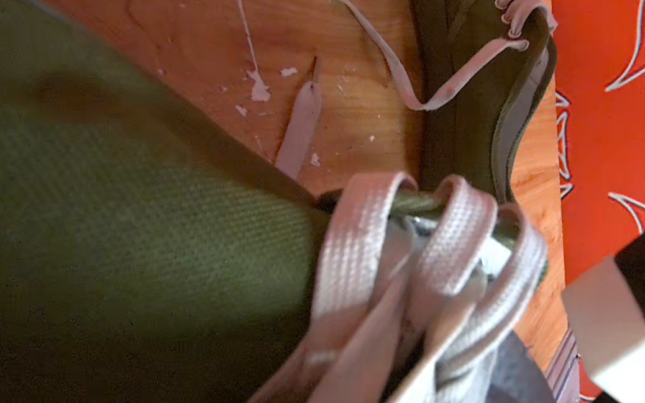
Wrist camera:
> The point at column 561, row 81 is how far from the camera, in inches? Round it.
Roughly 25 inches from the viewpoint.
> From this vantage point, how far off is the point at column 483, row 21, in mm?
The camera is 253 millimeters from the point at column 483, row 21.
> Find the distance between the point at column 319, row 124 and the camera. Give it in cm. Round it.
Approximately 23 centimeters.
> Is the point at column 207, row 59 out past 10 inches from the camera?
no
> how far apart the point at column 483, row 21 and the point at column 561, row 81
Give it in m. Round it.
I'd say 0.50 meters.
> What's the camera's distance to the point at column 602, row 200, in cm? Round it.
Depth: 62 centimeters.
